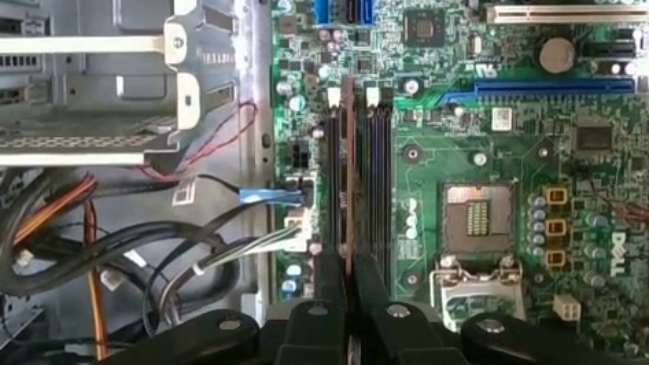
**Estimate the square processor socket at (478, 212)'s real width, not how big it looks in the image. Answer in cm. Answer in JSON.**
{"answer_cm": 4.0}

**Let me know the depth of the green motherboard. Answer in cm. Answer in JSON.**
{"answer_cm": 30.9}

**Work out how far the square processor socket at (478, 212) is from the camera's viewpoint. Answer in cm. Answer in JSON.**
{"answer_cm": 31.7}

